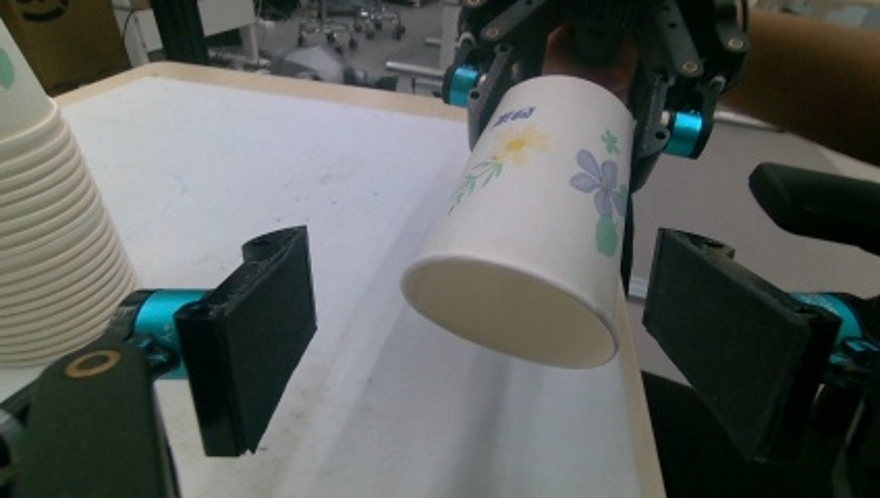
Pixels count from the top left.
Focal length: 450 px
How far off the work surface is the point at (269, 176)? ~0 millimeters.
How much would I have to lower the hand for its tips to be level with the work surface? ~107 millimeters.
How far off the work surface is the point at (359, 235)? ~0 millimeters.
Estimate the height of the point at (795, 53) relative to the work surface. ~128 millimeters.
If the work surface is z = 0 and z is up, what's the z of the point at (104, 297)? ~20 millimeters.
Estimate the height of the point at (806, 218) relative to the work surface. ~36 millimeters.
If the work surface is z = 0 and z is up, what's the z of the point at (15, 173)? ~89 millimeters.
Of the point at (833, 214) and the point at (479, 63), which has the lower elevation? The point at (833, 214).
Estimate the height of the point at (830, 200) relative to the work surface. ~44 millimeters.
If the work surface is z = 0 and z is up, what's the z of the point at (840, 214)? ~41 millimeters.
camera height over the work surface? ~180 millimeters.
